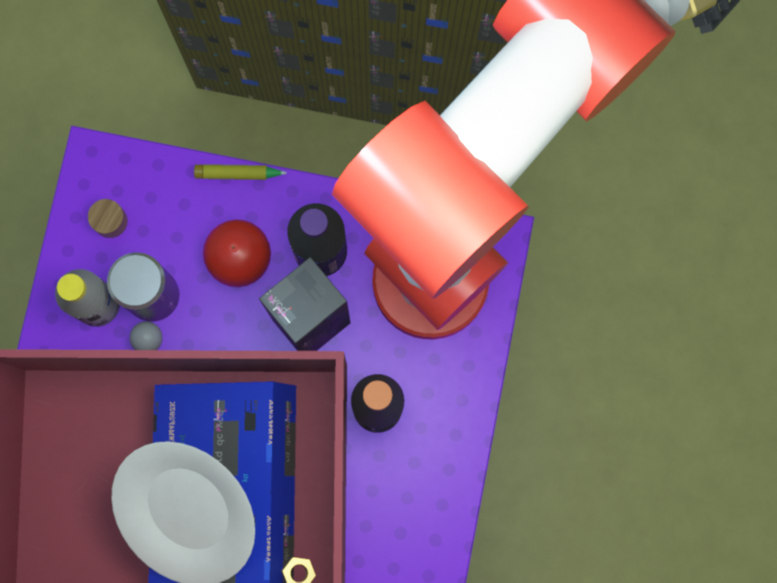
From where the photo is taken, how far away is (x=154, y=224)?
1.641 meters

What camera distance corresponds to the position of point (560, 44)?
1.103 metres

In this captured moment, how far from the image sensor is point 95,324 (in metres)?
1.597

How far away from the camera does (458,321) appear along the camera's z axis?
5.219 feet

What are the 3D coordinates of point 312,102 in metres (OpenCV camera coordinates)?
(-0.137, -0.343, 2.402)

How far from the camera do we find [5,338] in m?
2.392

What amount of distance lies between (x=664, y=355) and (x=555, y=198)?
0.347 metres

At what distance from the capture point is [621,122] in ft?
8.071

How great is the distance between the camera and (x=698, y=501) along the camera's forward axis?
235.9cm

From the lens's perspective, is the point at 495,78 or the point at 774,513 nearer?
the point at 495,78

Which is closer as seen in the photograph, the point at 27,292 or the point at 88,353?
the point at 88,353

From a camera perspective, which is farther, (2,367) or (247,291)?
(247,291)

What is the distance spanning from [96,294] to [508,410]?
104.6cm

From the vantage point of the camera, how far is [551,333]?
2.401 m

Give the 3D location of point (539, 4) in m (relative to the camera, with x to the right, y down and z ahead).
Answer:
(0.128, -0.243, 1.121)

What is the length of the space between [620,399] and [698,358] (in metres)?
0.163

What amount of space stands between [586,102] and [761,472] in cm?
141.4
